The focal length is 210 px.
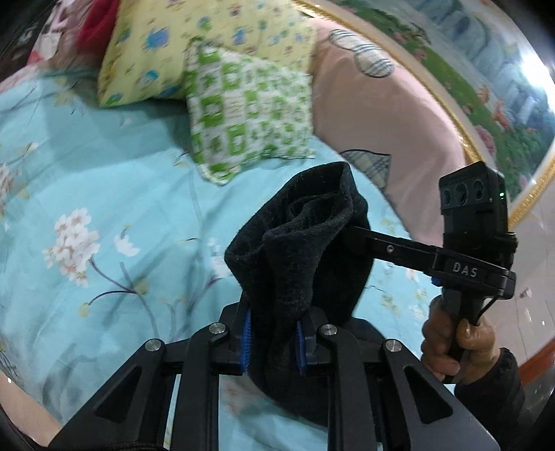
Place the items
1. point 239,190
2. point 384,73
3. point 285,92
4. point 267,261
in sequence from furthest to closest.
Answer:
point 384,73 > point 285,92 > point 239,190 > point 267,261

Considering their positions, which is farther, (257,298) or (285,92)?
(285,92)

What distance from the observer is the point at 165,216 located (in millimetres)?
210

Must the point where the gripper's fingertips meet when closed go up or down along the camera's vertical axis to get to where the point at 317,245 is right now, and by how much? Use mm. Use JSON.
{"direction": "up", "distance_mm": 30}

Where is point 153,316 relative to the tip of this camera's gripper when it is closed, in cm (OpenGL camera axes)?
(-9.9, -3.5, -2.0)

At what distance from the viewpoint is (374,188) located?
57.4 centimetres

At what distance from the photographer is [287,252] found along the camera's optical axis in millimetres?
85

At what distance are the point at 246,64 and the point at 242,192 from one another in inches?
8.62

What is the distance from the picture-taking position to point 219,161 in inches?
11.73

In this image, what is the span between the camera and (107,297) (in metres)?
0.131

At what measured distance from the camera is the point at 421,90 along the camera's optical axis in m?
0.424

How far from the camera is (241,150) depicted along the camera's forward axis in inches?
12.41

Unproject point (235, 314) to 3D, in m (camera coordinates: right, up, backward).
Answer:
(-0.017, -0.037, -0.092)

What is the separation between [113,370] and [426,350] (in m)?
0.275

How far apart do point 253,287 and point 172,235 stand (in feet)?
0.474

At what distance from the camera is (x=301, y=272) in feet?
0.292

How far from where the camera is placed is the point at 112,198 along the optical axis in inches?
6.93

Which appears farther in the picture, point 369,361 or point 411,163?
point 411,163

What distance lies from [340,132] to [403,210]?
317mm

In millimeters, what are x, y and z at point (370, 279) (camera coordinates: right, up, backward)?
(194, -91, -387)

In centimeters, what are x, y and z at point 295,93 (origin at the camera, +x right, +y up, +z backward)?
(4.7, 29.6, -38.2)

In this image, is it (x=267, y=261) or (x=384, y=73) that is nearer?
(x=267, y=261)

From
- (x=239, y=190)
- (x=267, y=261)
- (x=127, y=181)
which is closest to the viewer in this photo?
(x=267, y=261)

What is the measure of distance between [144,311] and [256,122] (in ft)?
1.007

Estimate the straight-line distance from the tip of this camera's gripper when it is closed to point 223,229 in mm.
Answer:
146

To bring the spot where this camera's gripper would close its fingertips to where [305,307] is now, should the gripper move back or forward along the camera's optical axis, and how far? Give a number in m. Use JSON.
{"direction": "back", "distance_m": 0.036}

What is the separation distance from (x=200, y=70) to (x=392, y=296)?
1.825ft
